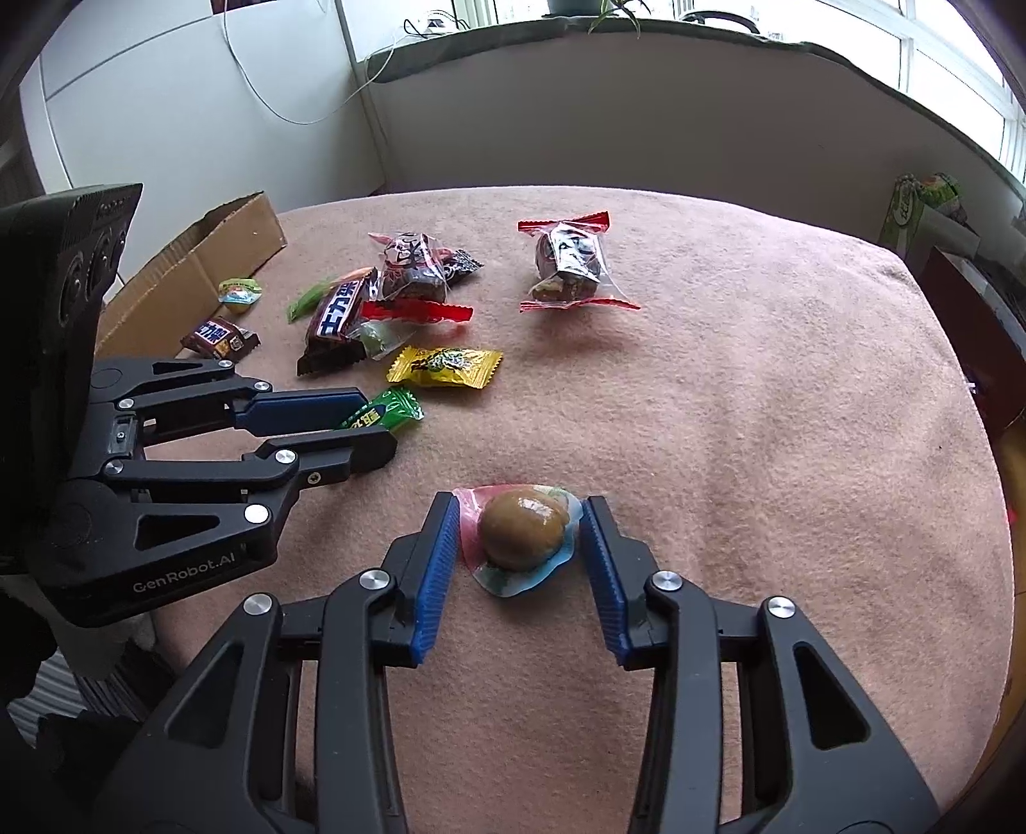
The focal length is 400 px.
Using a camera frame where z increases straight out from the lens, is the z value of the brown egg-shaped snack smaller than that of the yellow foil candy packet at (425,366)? Yes
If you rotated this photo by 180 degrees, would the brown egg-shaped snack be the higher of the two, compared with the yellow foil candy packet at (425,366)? Yes
